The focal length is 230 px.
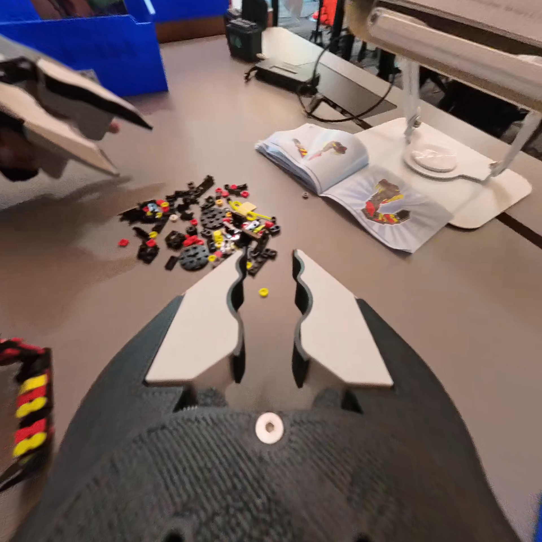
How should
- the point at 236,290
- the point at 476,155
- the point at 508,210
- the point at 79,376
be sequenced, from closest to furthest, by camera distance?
1. the point at 236,290
2. the point at 79,376
3. the point at 508,210
4. the point at 476,155

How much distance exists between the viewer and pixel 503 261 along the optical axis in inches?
9.87

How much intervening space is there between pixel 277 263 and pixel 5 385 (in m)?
0.244

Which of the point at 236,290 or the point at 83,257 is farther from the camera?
the point at 83,257

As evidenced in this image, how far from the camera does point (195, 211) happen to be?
0.919 feet

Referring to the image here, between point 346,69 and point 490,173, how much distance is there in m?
0.415

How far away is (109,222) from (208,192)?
12.0 cm

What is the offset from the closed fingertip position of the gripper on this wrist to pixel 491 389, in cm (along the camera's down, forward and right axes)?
(11.1, 3.2, 17.9)

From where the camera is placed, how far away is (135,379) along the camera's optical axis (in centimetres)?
6.3

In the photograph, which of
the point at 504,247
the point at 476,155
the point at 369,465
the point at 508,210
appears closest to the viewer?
the point at 369,465

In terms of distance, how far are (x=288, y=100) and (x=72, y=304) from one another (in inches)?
18.78

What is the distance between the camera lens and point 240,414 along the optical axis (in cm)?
5.2

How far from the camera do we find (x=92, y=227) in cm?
26.2

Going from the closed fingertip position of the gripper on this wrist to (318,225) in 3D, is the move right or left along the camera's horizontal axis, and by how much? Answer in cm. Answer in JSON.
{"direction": "right", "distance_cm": 5.6}

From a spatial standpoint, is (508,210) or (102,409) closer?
(102,409)

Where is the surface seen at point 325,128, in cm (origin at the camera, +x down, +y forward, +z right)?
(-24.2, 38.6, 9.2)

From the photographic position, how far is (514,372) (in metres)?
0.192

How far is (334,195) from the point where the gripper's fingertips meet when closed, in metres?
0.174

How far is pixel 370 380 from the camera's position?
0.209 feet

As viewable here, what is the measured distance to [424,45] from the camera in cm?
20.4

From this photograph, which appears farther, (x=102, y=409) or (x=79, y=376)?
(x=79, y=376)

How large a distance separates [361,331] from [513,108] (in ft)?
7.464

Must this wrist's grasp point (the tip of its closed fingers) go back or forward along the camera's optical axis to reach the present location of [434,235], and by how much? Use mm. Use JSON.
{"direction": "forward", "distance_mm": 117}

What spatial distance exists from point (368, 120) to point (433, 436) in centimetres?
48.5

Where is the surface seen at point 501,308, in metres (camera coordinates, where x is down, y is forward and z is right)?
(0.037, 0.221, 0.224)

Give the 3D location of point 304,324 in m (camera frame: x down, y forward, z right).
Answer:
(0.019, 0.081, 0.012)

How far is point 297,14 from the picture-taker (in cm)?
275.1
